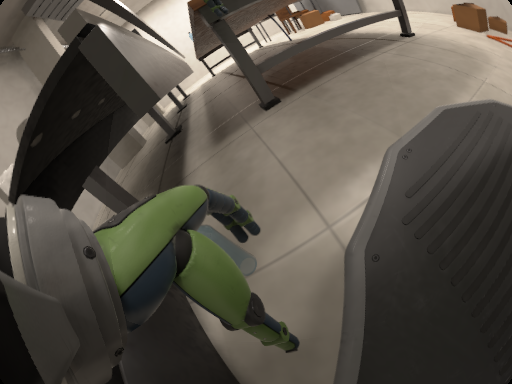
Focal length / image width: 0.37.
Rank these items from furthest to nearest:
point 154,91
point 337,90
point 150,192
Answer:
point 150,192, point 337,90, point 154,91

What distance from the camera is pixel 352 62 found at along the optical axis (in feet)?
3.397

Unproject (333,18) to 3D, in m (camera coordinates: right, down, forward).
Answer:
(1.897, -4.247, 3.017)

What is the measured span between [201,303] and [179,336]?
44.8 cm

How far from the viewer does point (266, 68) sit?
3.273 feet

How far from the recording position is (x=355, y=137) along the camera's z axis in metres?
0.619

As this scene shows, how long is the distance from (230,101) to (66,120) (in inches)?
57.45

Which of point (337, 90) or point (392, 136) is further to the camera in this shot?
point (337, 90)

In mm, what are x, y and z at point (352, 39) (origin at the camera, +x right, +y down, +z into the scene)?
(1057, -1670, 1427)

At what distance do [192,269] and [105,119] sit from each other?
252.0 cm

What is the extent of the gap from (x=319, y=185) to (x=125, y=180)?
9.322 feet

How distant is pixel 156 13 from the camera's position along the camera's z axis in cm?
485.0

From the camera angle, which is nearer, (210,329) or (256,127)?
(210,329)

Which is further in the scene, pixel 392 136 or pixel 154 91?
pixel 392 136

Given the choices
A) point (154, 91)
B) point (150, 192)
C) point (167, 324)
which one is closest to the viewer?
point (167, 324)

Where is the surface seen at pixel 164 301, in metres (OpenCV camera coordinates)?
(-0.267, 0.320, 0.450)

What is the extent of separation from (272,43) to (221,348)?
5691mm

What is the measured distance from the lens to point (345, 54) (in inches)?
47.11

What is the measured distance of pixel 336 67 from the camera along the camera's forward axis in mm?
1092

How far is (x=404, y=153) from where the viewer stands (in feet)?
0.669

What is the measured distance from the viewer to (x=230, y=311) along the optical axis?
0.081m

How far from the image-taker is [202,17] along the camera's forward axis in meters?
0.598

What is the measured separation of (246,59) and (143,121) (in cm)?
671.8
